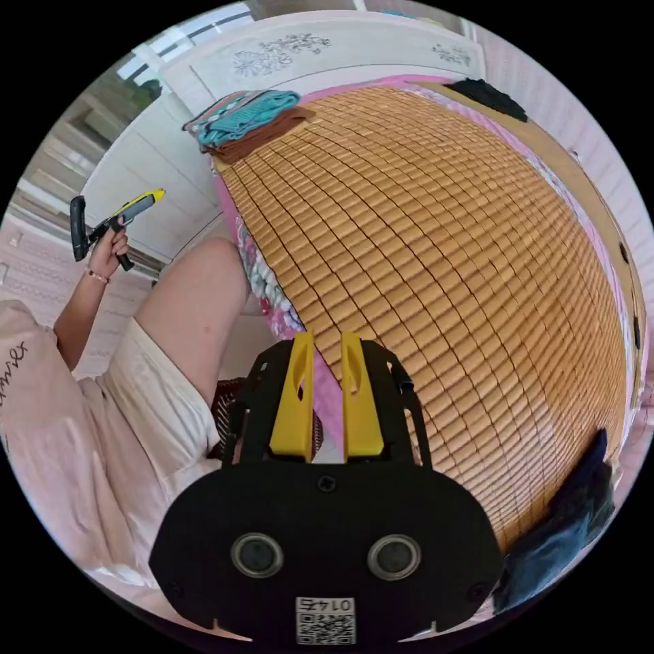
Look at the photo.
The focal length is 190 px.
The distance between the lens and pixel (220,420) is 36 centimeters.
